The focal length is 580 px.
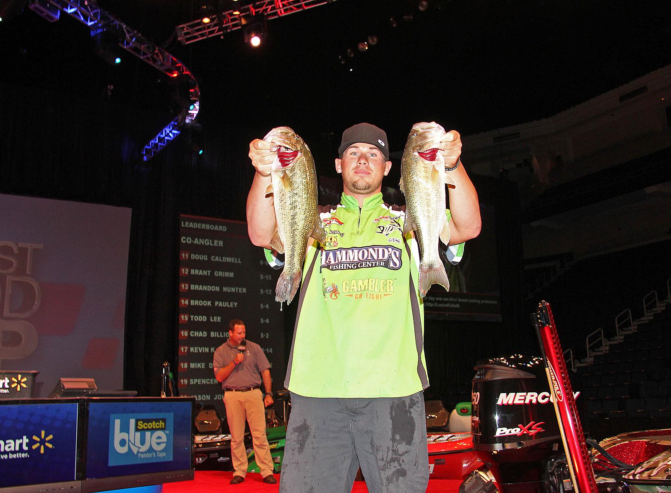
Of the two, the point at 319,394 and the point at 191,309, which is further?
the point at 191,309

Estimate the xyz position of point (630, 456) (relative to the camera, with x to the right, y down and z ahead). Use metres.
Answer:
(1.63, 1.16, 3.22)

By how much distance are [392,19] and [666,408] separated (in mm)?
7826

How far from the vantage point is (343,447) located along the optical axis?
2.01 m

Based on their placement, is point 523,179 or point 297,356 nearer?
point 297,356

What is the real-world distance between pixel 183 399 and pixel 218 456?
10.3ft

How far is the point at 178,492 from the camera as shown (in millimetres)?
5293

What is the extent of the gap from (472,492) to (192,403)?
2.44 metres

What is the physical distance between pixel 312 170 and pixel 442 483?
4.33 metres

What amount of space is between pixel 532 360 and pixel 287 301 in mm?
1830

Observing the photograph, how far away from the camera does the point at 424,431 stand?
2016mm

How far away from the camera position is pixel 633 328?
15141 millimetres

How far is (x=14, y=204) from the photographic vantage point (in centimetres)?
816

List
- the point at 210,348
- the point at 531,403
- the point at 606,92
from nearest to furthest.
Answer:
the point at 531,403
the point at 210,348
the point at 606,92

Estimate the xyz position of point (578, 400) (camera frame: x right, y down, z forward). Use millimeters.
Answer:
(1386, 879, 3320)

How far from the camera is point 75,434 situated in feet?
13.0

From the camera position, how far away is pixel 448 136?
193 centimetres

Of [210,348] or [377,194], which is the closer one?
[377,194]

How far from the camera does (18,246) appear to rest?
8.06 meters

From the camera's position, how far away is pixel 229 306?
962 cm

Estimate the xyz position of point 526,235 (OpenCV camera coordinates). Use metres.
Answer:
(6.81, -0.40, 20.83)

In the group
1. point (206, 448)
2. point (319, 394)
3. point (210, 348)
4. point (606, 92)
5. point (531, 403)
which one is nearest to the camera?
point (319, 394)

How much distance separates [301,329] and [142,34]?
7.37 m
